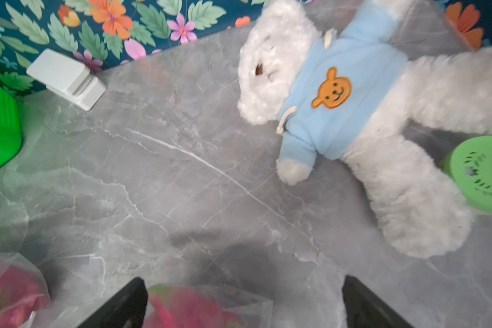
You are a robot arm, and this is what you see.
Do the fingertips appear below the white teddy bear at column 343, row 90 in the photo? Yes.
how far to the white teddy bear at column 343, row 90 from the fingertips 19.4 centimeters.
